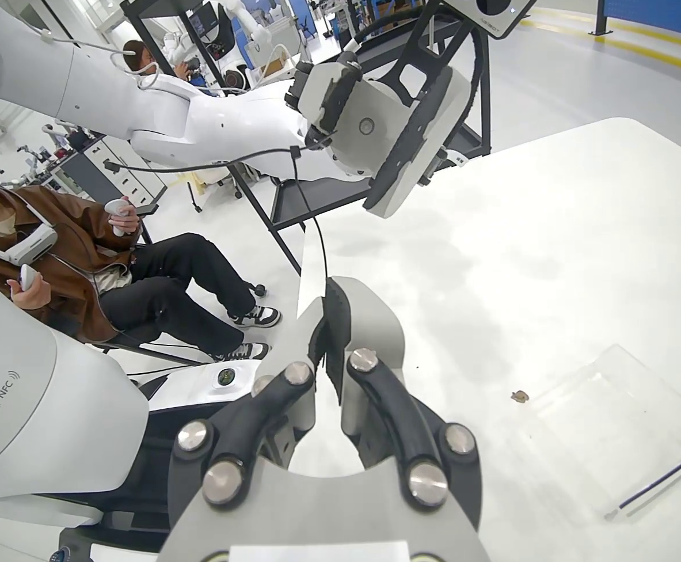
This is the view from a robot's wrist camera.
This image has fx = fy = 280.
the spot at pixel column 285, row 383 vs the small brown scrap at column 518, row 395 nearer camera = the spot at pixel column 285, row 383
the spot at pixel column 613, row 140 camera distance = 14.2 in
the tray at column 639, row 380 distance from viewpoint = 9.0 in
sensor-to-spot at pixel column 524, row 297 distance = 12.1 in
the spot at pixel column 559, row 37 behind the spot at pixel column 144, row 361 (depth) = 11.6 in
